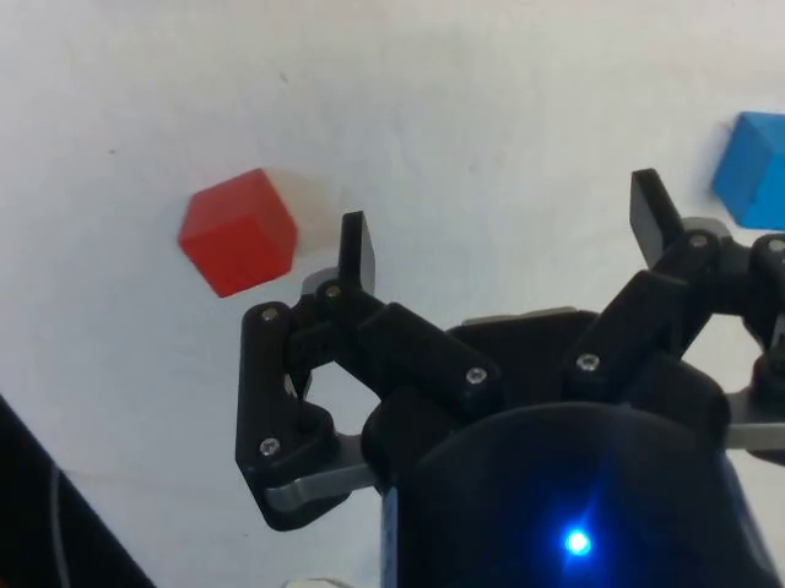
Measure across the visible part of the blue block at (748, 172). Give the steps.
Physical span: about 6.7 cm
Endpoints: (748, 112), (748, 228)
Apparent span = 228 - 112 = 116 px
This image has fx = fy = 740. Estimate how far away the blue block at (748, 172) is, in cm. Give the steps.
Depth = focal length * physical span / apparent span = 740 * 6.7 / 116 = 42.7 cm
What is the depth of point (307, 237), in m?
0.485
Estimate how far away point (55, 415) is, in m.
0.596
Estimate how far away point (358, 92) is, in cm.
42.1
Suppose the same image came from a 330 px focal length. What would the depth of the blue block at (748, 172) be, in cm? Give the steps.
Depth = focal length * physical span / apparent span = 330 * 6.7 / 116 = 19.1 cm
